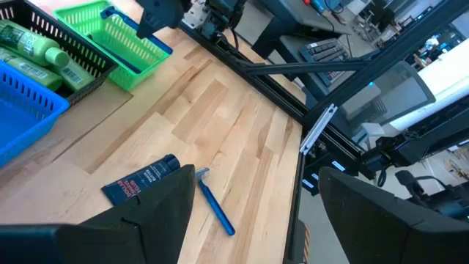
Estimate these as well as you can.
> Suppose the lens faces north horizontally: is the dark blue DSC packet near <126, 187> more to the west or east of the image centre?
West.
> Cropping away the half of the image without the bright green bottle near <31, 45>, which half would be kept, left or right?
Left.
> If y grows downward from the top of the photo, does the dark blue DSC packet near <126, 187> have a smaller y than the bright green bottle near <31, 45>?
No.
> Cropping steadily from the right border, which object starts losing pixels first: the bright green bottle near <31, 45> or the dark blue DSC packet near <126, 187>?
The dark blue DSC packet.
